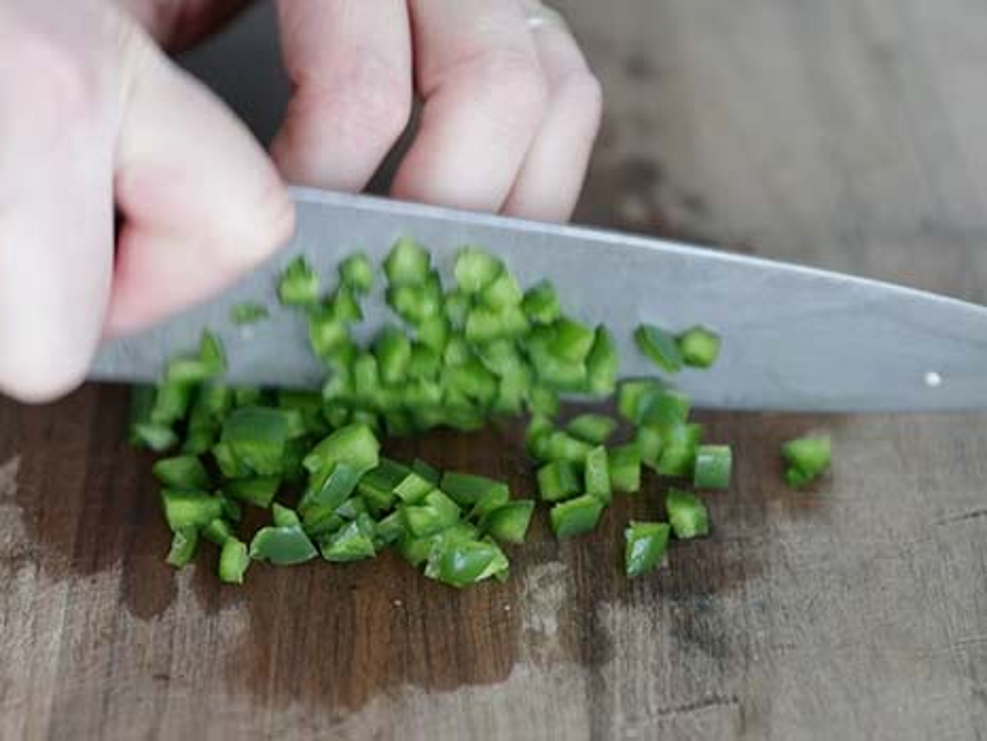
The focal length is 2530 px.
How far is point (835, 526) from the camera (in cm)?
40.2
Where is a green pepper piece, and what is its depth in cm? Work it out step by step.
Pixel: (464, 562)
Edge pixels: (428, 564), (507, 559)
Apparent span = sqrt((507 - 428)^2 + (564 - 559)^2) = 79 px
Actual span ≈ 1.2 cm
Depth = focal length * actual span / apparent span = 2530 * 1.2 / 79 = 38.4 cm
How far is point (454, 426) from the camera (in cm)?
41.8
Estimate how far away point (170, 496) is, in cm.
39.7
